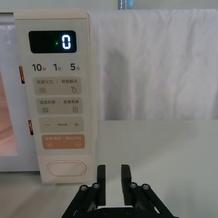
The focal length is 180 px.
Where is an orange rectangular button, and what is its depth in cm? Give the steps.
Pixel: (62, 142)
Endpoints: (42, 142), (84, 141)
Apparent size = √((84 − 42)² + (142 − 141)²) = 42 px
True size ≈ 5.9 cm
Distance from the camera = focal length × true size ÷ apparent size = 180 × 5.9 ÷ 42 = 25.3 cm
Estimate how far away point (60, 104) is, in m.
0.229
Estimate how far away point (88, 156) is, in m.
0.262
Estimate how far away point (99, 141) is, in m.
0.411
